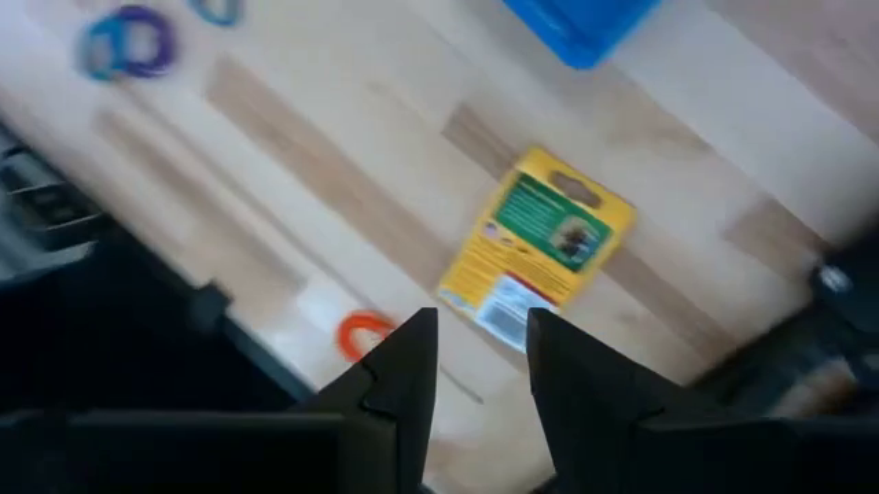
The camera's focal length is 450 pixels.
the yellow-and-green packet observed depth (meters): 0.26
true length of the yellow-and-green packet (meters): 0.11
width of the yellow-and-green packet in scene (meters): 0.08
